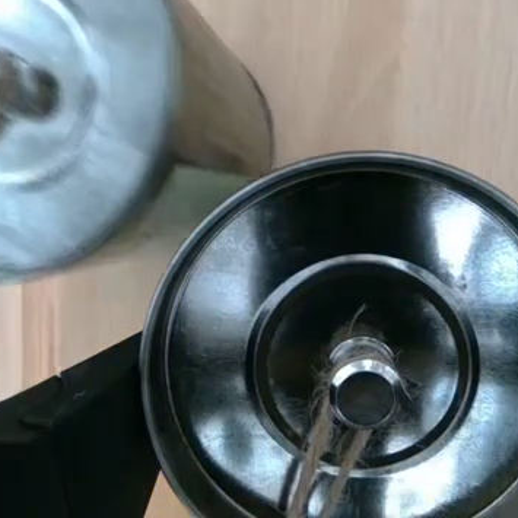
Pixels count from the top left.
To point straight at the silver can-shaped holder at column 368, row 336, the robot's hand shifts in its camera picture up.
